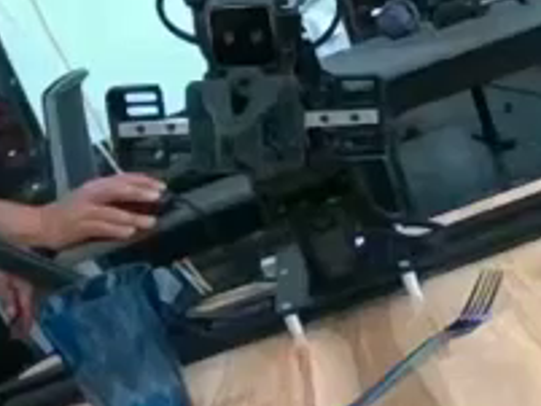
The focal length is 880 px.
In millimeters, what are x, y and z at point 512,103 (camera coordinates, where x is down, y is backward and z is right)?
(-403, -3526, 993)

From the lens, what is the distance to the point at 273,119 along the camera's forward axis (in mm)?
564

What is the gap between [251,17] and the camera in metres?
0.593

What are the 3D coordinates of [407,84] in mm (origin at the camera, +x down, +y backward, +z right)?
(-151, -1137, 181)

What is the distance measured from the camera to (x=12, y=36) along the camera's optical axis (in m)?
3.700

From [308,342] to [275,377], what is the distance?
0.057m

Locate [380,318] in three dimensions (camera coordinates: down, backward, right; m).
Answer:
(0.095, -0.706, 0.092)

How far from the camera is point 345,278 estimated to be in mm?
772

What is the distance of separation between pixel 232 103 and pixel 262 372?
235 mm

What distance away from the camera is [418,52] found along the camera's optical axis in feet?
4.124

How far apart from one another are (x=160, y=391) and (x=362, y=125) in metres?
0.249

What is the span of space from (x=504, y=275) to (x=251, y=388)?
0.223 metres

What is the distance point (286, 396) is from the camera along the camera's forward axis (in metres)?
0.628

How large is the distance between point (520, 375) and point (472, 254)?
9.77 inches

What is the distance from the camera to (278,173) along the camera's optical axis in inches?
22.50

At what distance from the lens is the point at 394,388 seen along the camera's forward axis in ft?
1.868

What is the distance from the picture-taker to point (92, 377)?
647mm
